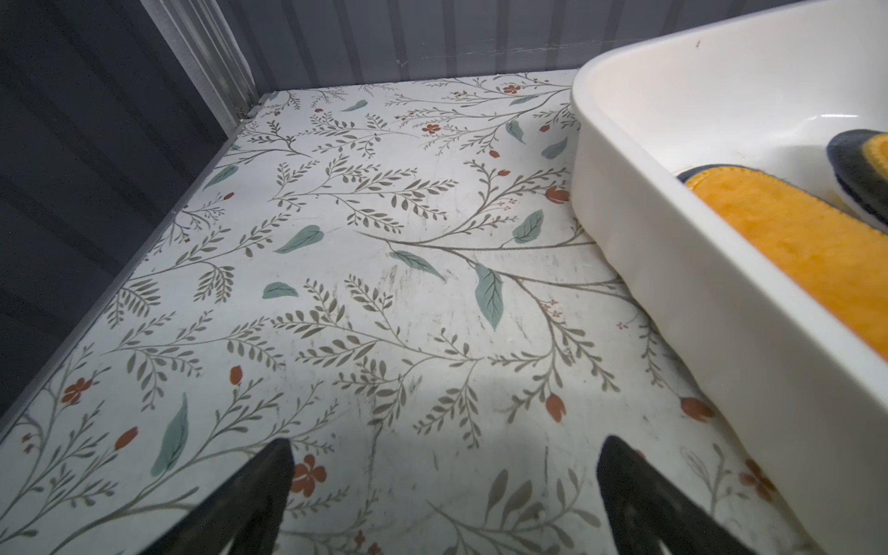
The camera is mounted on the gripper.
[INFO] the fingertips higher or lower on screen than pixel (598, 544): higher
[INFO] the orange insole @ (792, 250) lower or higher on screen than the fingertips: higher
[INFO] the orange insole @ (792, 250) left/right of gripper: right
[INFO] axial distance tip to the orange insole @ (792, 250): 55 millimetres
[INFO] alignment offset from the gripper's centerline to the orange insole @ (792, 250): right by 142 millimetres, then up by 40 millimetres
